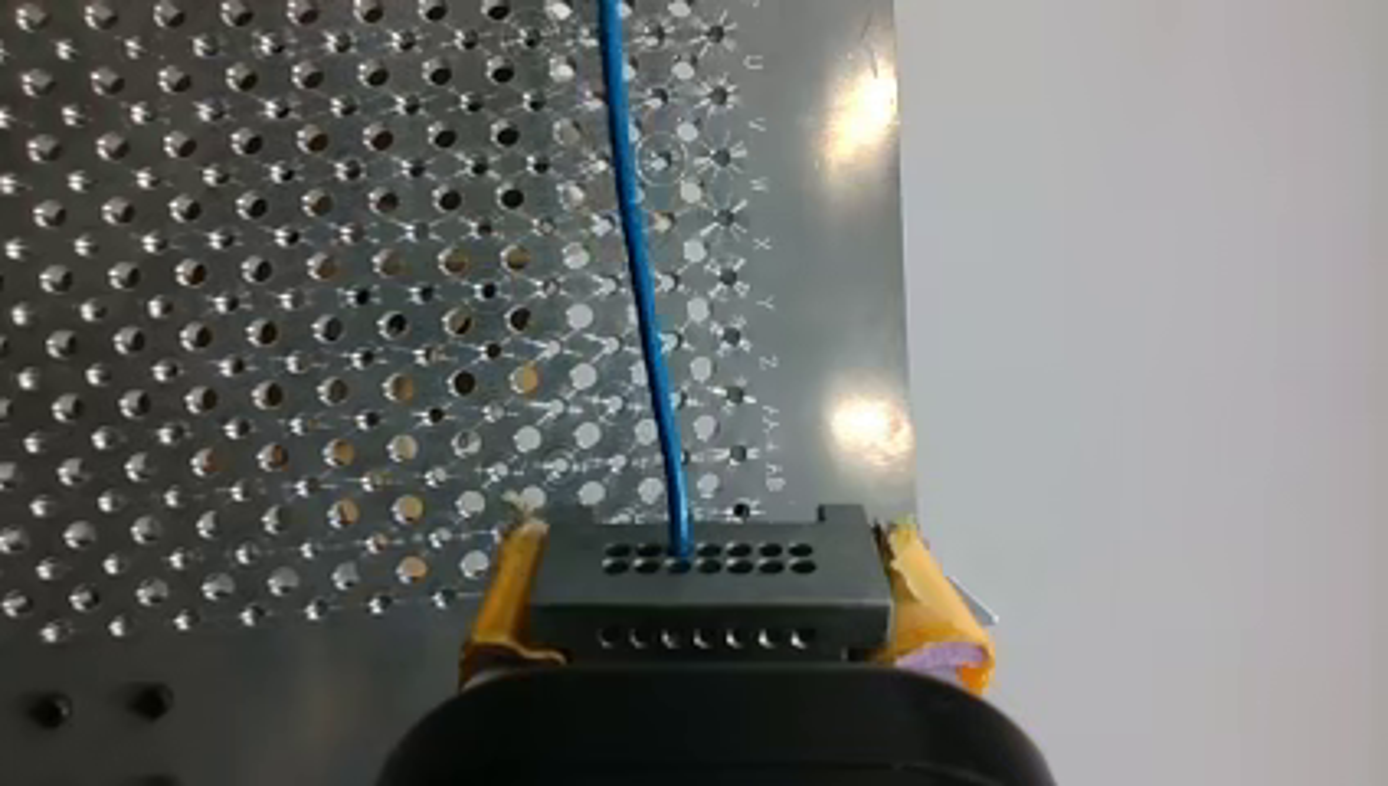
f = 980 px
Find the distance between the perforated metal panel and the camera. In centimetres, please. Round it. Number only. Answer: 32
